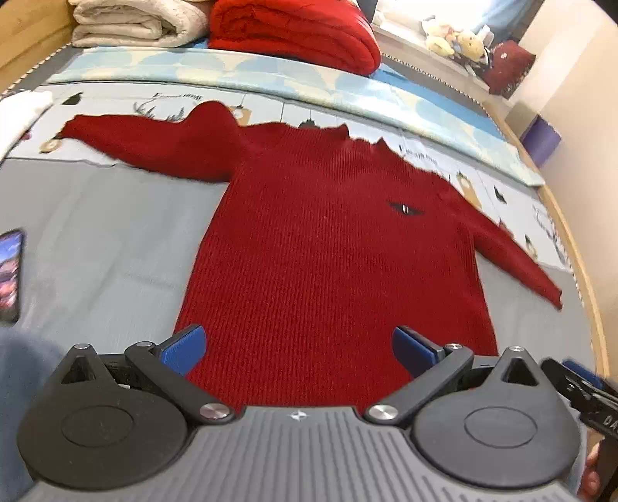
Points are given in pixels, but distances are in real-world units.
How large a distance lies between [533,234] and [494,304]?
43.0cm

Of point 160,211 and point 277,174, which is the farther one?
point 277,174

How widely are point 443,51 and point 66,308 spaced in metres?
1.70

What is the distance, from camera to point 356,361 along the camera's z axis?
13.55 inches

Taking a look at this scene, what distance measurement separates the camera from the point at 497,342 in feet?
1.40

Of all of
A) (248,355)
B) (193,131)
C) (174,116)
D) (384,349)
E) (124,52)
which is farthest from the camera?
(124,52)

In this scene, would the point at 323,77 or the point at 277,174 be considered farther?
the point at 323,77

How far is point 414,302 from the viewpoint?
413 mm

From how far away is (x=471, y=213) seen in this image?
0.57 meters

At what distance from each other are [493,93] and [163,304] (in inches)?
71.59

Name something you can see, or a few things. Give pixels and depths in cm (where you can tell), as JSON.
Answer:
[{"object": "folded red quilt", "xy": [293, 35], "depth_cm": 68.7}, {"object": "red ribbed sweater", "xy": [328, 239], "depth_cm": 42.9}, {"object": "folded cream quilt", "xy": [134, 23]}, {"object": "bed", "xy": [116, 239], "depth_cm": 34.1}, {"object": "phone", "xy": [11, 274]}, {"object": "pale blue patterned blanket", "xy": [270, 82], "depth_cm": 64.9}]

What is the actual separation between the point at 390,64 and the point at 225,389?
1384 millimetres

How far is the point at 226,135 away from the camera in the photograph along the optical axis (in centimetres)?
44.9

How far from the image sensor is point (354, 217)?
18.45 inches

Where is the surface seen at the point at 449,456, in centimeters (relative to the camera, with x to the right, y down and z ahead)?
(3.0, 4.0, 4.2)

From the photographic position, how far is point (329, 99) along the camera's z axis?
66.9 cm

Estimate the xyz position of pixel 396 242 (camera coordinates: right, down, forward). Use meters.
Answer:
(0.161, -0.027, 0.466)

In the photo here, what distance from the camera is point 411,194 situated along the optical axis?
55.0 centimetres
